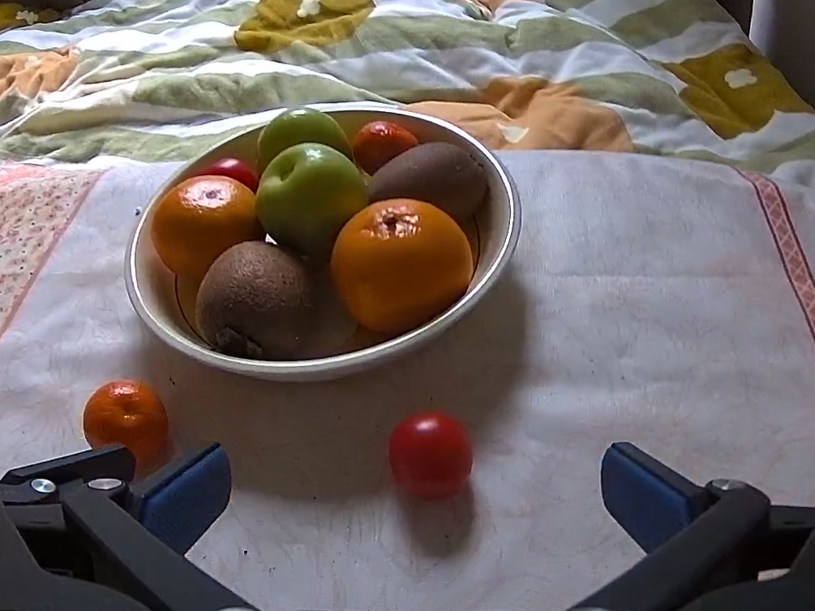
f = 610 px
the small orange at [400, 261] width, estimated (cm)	5.9
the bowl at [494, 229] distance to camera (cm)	29.3
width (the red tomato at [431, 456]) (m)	0.031
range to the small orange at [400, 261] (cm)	24.5
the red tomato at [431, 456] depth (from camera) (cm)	21.6
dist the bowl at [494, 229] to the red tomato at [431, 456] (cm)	12.5
